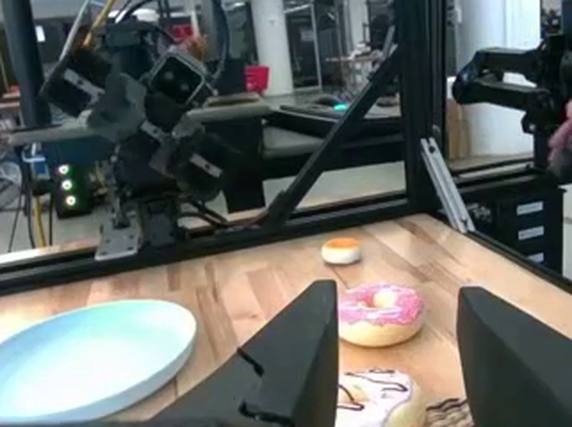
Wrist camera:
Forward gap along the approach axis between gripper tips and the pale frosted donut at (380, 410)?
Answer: 0.192 m
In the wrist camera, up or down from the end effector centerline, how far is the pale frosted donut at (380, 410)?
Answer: 0.179 m down
